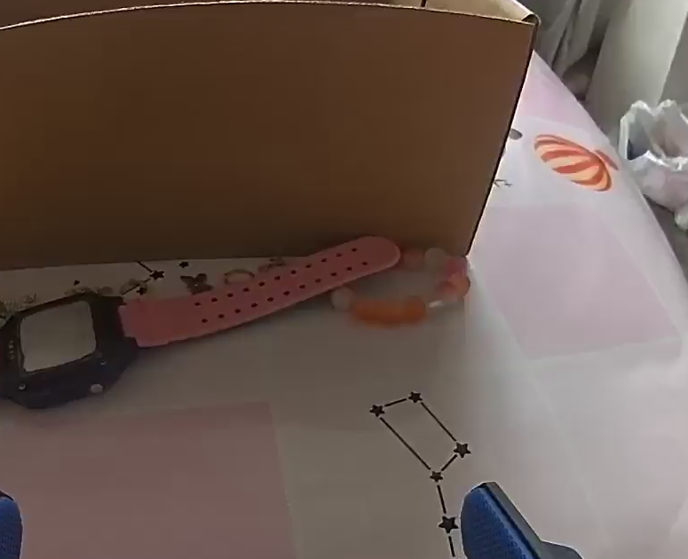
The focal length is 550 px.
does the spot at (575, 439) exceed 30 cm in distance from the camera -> no
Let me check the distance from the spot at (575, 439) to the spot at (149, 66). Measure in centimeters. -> around 15.5 cm
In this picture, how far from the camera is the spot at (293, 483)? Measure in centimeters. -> around 12.0 cm
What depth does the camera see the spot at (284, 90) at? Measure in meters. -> around 0.148 m
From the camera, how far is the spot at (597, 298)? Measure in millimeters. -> around 182 mm
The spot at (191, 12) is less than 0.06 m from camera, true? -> no
